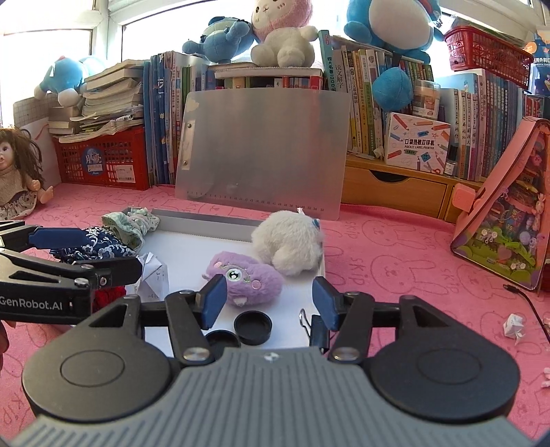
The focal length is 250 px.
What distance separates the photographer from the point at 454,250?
32.1 cm

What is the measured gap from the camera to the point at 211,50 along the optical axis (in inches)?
17.06

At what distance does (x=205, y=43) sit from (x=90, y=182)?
45.2 centimetres

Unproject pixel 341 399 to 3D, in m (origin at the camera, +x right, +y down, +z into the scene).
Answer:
(0.014, 0.036, 0.041)

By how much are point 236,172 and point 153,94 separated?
0.812 ft

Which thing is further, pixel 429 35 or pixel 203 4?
pixel 203 4

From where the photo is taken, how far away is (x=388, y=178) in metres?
0.422

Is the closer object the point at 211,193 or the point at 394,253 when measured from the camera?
the point at 394,253

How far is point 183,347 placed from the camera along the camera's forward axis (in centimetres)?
5.9

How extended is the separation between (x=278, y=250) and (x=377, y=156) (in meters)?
0.301

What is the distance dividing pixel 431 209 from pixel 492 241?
0.148m

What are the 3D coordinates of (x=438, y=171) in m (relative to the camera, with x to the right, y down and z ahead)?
(0.301, -0.086, 0.388)

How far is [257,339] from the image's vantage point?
195mm

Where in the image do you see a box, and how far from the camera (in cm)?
[416,141], 38.2 cm

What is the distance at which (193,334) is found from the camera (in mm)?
66

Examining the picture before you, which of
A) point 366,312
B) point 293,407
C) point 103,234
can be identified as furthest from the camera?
point 103,234

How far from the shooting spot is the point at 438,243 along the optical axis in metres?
0.355

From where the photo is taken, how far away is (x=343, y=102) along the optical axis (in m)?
0.382
